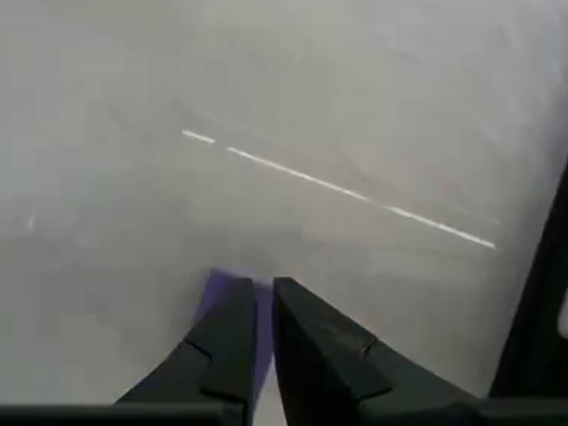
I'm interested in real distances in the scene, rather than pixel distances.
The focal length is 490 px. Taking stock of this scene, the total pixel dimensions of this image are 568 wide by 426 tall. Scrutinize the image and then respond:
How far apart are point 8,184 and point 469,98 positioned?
0.158m

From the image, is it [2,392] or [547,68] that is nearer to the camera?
[2,392]

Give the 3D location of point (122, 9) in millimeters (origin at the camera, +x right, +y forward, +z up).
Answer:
(-52, 153, 66)

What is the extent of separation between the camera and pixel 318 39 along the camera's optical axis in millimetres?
168

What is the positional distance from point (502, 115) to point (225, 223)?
0.105m

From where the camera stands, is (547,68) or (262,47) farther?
(547,68)

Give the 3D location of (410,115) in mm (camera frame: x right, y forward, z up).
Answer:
(43, 175, 34)

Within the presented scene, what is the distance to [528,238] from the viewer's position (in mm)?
185

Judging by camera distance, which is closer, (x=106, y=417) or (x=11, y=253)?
(x=106, y=417)

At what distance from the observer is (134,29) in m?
0.154

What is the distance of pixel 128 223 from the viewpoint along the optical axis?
0.504 ft

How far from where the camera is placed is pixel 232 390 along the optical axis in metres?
0.061

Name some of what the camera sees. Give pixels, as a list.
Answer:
- purple block (217, 285)

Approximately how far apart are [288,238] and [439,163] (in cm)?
5.9

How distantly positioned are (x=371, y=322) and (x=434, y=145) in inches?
2.56

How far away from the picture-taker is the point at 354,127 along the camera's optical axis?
171mm

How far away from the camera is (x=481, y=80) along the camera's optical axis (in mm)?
181

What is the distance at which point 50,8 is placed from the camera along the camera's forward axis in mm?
148
